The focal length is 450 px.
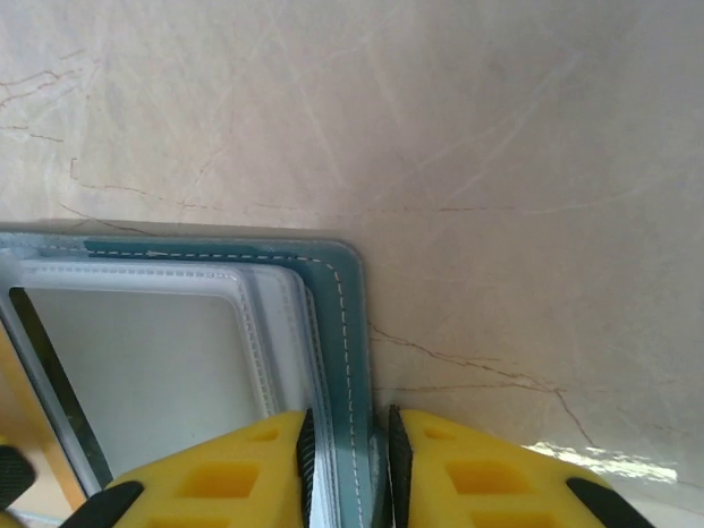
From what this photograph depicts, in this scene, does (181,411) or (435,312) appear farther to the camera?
(181,411)

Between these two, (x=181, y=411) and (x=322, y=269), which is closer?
(x=322, y=269)

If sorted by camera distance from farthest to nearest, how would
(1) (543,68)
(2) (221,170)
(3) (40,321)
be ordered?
1. (3) (40,321)
2. (2) (221,170)
3. (1) (543,68)

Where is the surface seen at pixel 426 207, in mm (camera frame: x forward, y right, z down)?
(71, 12, -9)

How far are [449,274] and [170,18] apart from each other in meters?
0.061

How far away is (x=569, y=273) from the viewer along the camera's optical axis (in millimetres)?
69

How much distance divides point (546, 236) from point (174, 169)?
0.065 metres

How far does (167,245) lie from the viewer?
87 millimetres

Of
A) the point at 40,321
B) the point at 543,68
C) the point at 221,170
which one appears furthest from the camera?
the point at 40,321

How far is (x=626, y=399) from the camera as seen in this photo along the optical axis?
7.6 cm

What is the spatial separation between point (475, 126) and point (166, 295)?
0.218 ft

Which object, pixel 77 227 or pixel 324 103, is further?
pixel 77 227

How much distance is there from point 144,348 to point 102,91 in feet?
0.175

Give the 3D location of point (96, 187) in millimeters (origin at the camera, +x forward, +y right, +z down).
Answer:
(88, -51, -15)

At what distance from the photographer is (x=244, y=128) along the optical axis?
74mm

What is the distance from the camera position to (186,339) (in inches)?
3.66

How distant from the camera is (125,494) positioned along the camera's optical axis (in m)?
0.060

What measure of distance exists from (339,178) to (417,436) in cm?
4.6

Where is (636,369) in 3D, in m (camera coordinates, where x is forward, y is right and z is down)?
(0.073, 0.047, 0.017)

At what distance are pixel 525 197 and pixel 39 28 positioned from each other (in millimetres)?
87

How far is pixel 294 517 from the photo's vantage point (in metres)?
0.071

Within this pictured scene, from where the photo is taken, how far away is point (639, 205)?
6.2cm

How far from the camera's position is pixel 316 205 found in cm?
7.6
